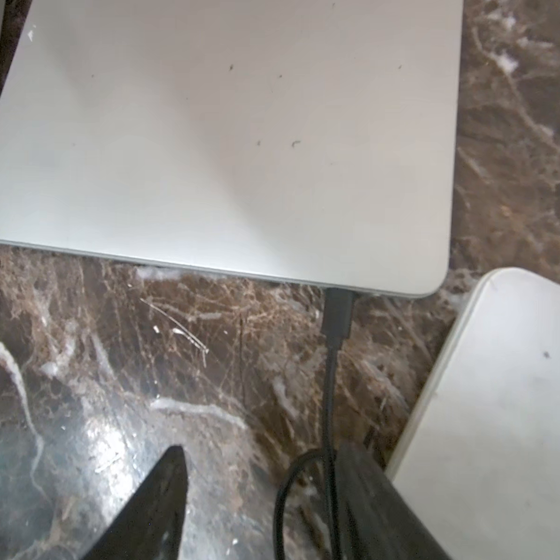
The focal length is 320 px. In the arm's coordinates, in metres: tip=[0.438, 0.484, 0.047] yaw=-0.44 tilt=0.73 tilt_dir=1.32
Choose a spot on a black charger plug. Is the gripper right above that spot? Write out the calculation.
Black charger plug: at (337, 311)
Spot straight below the gripper: (275, 443)
Error right in the picture ≈ 0.025 m
Error up in the picture ≈ 0.044 m
Picture right, in the arm's axes = (cos(yaw), sin(yaw)) = (cos(-0.44), sin(-0.44)) = (0.905, -0.426)
Picture up, in the arm's axes = (-sin(yaw), cos(yaw)) = (0.426, 0.905)
Move = error right * picture right + error up * picture up = 0.025 * (0.905, -0.426) + 0.044 * (0.426, 0.905) = (0.041, 0.029) m
New position = tip + move = (0.438, 0.484) + (0.041, 0.029) = (0.479, 0.513) m
Length of the move = sqrt(0.041^2 + 0.029^2) = 0.050 m
Lined up (within 0.02 m)? 0.050 >= 0.02, so no
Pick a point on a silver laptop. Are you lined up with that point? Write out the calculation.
Silver laptop: at (228, 146)
Spot straight below the gripper: (275, 443)
Error right in the picture ≈ -0.016 m
Error up in the picture ≈ 0.107 m
Picture right, in the arm's axes = (cos(yaw), sin(yaw)) = (cos(-0.44), sin(-0.44)) = (0.905, -0.426)
Picture up, in the arm's axes = (-sin(yaw), cos(yaw)) = (0.426, 0.905)
Move = error right * picture right + error up * picture up = -0.016 * (0.905, -0.426) + 0.107 * (0.426, 0.905) = (0.031, 0.104) m
New position = tip + move = (0.438, 0.484) + (0.031, 0.104) = (0.469, 0.588) m
Length of the move = sqrt(0.031^2 + 0.104^2) = 0.109 m
Lined up (within 0.02 m)? 0.109 >= 0.02, so no
